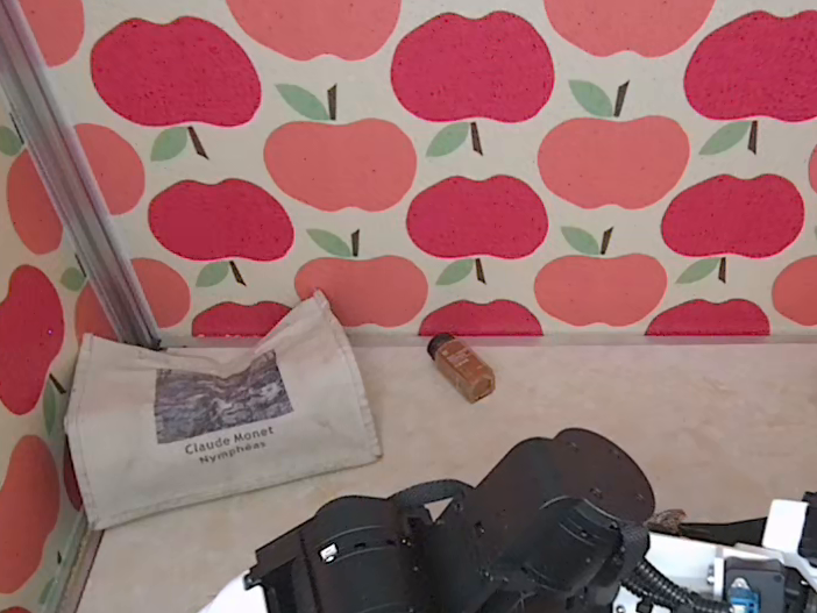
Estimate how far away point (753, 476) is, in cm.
108.4
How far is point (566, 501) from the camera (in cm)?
35.8
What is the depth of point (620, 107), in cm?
102.2
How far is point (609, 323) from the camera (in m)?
1.276
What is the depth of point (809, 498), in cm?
54.3
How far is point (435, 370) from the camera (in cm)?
119.9
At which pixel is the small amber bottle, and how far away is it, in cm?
(460, 363), 116.0 cm
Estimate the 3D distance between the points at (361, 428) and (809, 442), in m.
0.588
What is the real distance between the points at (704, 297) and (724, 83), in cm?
31.9
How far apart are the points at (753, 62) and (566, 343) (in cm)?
45.9
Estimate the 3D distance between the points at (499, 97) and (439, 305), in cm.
32.5
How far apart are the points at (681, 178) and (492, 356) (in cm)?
35.1
